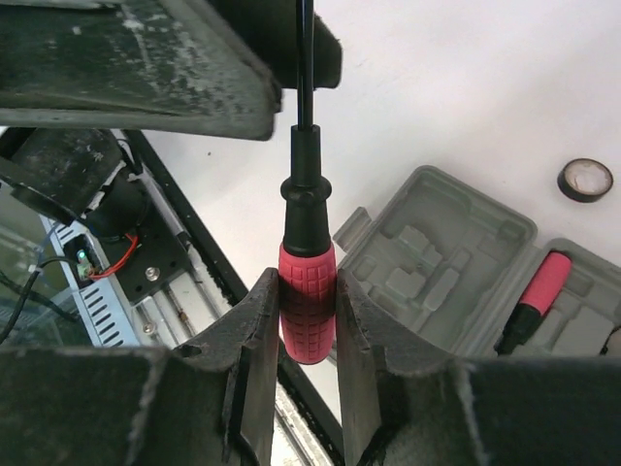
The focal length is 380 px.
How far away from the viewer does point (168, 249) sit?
38.3 centimetres

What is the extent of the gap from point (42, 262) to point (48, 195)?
0.518 ft

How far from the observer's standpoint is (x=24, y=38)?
0.077m

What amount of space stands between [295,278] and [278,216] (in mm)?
264

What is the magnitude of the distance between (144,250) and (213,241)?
0.072 metres

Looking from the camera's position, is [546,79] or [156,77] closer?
[156,77]

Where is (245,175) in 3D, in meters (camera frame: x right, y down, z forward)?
(-0.076, -0.063, 0.419)

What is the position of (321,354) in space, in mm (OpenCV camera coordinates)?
(3, 49, 151)

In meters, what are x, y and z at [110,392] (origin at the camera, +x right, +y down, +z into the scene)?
(-0.017, 0.014, 0.032)

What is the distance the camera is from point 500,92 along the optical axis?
413 mm

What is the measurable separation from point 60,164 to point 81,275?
141 mm

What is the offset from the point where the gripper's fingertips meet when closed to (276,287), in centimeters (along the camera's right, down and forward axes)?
(-1.0, 0.1, -2.7)

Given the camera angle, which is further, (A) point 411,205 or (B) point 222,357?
(A) point 411,205

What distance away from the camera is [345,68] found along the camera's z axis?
1.514 feet

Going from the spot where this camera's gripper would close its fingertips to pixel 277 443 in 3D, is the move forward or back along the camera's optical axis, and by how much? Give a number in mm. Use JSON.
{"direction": "forward", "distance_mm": 156}

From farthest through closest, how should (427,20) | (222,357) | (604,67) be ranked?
(427,20) → (604,67) → (222,357)

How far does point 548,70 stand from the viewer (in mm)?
416

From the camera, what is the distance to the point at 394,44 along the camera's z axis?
0.466 metres

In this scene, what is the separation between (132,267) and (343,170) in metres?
0.238

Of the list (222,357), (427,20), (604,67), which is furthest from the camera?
(427,20)

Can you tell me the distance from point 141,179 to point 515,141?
16.04 inches

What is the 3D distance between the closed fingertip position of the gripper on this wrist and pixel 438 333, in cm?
20.7

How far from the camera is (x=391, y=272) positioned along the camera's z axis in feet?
1.107

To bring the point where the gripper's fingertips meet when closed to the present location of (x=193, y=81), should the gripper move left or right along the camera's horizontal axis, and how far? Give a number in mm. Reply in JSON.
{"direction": "left", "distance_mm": 22}

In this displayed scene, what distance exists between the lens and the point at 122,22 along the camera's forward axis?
0.234 ft

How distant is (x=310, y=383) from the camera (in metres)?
0.321

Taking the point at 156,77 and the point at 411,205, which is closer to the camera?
the point at 156,77
